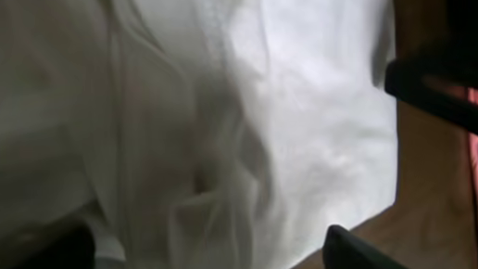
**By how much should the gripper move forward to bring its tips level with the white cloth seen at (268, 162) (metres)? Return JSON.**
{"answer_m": 0.03}

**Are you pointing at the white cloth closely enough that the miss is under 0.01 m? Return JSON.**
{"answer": false}

